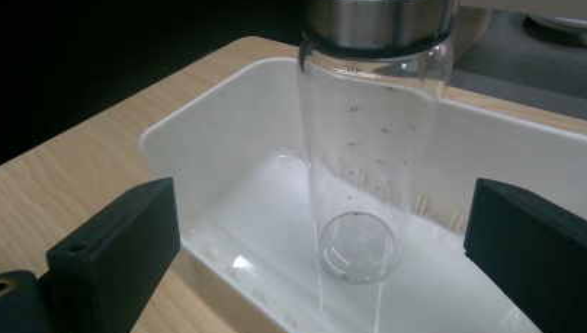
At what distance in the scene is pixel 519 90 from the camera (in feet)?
4.095

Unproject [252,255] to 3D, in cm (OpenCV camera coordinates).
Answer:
(-2.9, 6.3, 22.4)

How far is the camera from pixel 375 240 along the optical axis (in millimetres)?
169

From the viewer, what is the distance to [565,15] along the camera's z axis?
3.455 feet

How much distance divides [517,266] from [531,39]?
6.257ft

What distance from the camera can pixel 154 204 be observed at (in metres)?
0.078

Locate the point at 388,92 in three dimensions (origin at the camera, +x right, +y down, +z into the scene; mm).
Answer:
(32, -25, 108)

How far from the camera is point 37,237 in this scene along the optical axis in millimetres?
261

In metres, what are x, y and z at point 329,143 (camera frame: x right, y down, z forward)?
(0.015, -0.009, 0.130)

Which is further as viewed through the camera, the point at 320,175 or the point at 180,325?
the point at 180,325

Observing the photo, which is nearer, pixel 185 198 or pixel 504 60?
pixel 185 198

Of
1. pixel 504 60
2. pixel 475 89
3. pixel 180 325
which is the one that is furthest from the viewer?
pixel 504 60

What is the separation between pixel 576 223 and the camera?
0.223 feet

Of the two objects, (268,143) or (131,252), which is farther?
(268,143)

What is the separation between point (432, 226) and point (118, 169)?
11.35 inches

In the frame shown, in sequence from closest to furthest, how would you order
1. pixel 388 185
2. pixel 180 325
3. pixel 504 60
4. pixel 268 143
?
pixel 388 185 < pixel 180 325 < pixel 268 143 < pixel 504 60

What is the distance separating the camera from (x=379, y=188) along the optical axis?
140 millimetres

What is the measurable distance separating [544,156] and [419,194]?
0.258 ft

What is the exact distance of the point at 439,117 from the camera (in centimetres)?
18.2

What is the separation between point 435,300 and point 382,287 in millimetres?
31

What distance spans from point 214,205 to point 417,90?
0.187 meters

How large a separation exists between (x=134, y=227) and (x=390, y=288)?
0.170 meters

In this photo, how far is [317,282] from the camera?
0.205m
